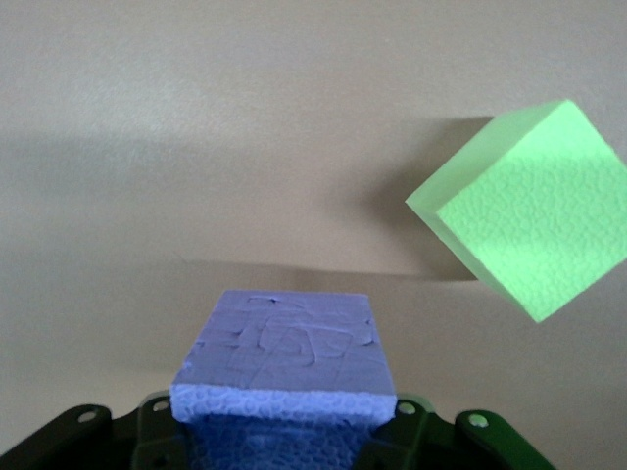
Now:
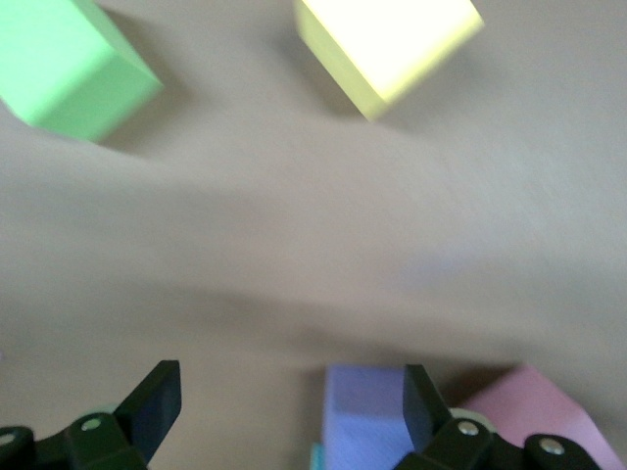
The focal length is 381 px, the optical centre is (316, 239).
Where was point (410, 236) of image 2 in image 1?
out of view
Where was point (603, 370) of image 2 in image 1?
out of view
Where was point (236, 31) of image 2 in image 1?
out of view
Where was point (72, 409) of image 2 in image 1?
out of view
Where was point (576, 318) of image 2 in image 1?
out of view
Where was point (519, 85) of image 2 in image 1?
out of view
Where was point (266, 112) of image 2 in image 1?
out of view
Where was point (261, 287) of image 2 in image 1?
out of view
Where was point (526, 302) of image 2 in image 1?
out of view
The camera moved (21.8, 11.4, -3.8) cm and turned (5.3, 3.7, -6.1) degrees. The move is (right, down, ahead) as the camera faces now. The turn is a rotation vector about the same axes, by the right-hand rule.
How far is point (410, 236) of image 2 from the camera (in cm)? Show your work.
Same point in image 1: out of view, so can't triangulate
Depth ≈ 24.6 cm
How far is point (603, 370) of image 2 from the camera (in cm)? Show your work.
Same point in image 1: out of view, so can't triangulate
Depth ≈ 25.5 cm
